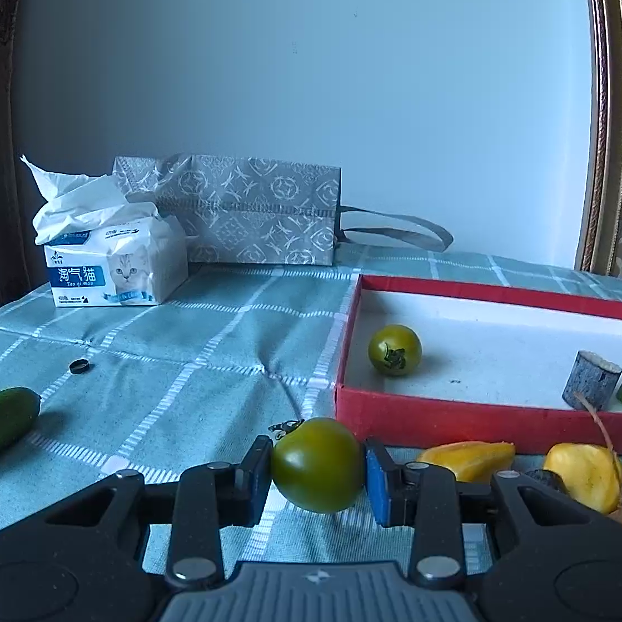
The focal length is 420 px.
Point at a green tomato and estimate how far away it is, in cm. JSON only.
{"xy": [317, 463], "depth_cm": 12.9}
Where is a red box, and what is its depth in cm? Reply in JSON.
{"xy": [499, 348], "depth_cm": 30.8}
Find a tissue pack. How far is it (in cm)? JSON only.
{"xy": [134, 263], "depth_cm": 35.5}
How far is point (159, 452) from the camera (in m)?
0.205
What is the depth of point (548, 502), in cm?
7.7
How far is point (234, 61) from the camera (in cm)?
64.0
